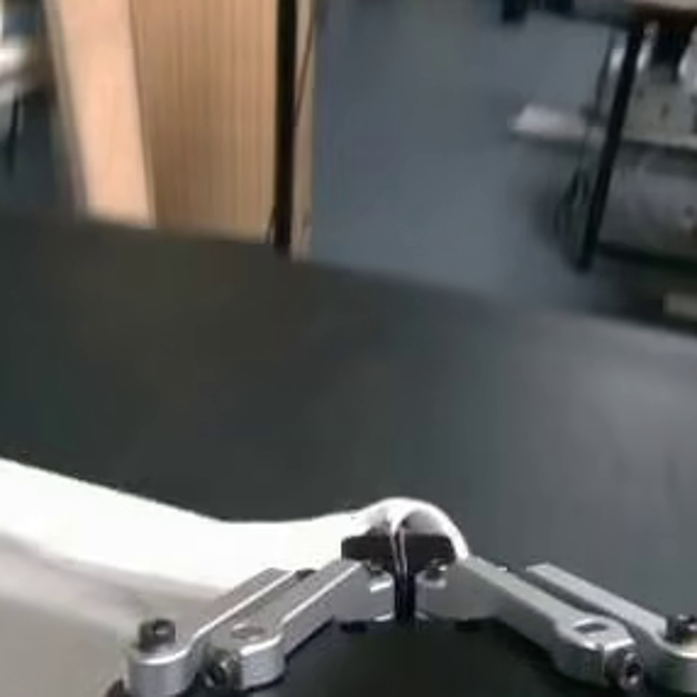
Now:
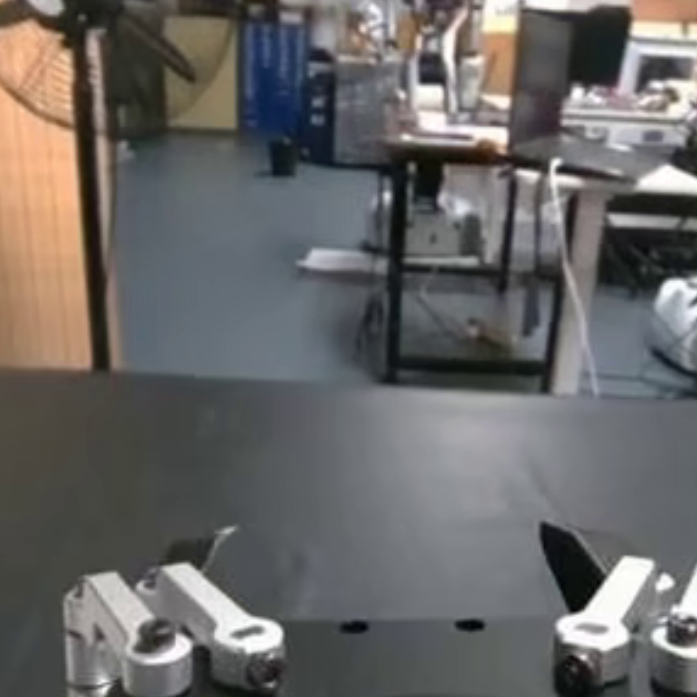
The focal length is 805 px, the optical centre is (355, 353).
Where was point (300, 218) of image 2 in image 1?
[522, 72]
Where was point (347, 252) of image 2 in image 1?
[564, 115]
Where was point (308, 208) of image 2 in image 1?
[532, 62]
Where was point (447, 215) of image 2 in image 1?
[685, 86]
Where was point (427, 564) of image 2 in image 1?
[516, 541]
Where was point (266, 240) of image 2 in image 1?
[481, 93]
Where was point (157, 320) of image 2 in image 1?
[355, 169]
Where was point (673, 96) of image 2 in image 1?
out of view
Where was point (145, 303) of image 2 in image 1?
[346, 149]
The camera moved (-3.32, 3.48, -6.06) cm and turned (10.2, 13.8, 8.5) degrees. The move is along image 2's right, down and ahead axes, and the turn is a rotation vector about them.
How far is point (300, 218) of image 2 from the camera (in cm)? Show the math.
Same point in image 1: (522, 72)
Lens distortion: small
Without the rotation = (522, 72) rotated by (-10.2, -13.8, -8.5) degrees = (293, 222)
Parallax in x = 293 - 300 = -7 px, too small to triangulate
Depth by eye ≈ 456.8 cm
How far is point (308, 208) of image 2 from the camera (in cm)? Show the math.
Same point in image 1: (532, 62)
Lens distortion: small
Without the rotation = (532, 62) rotated by (-10.2, -13.8, -8.5) degrees = (300, 212)
Parallax in x = 300 - 308 = -8 px, too small to triangulate
Depth by eye ≈ 483.7 cm
